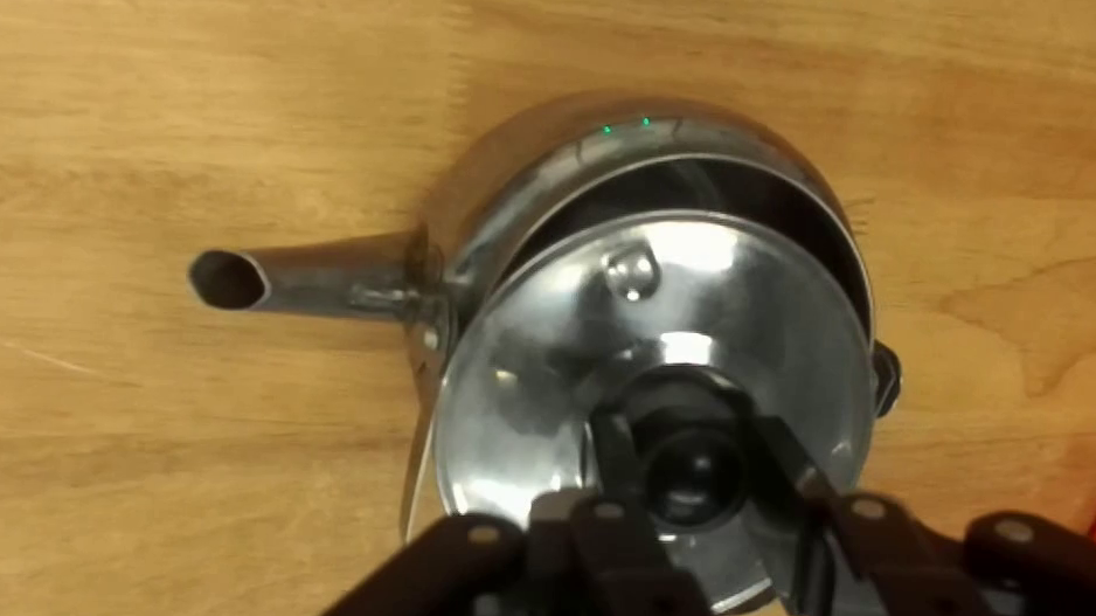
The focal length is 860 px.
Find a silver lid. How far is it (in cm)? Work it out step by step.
Position in the image: (674, 286)
Opposite edges: (441, 385), (864, 336)
Size in pixels = √((864 − 441)² + (385 − 336)²) = 426 px
Physical size ≈ 8.8 cm
Distance from the camera = focal length × physical size / size in pixels = 860 × 8.8 / 426 = 17.8 cm
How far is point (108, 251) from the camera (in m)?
0.225
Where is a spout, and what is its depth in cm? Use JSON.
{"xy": [347, 278], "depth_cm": 20.7}
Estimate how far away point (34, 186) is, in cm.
21.5
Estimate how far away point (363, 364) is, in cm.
25.2
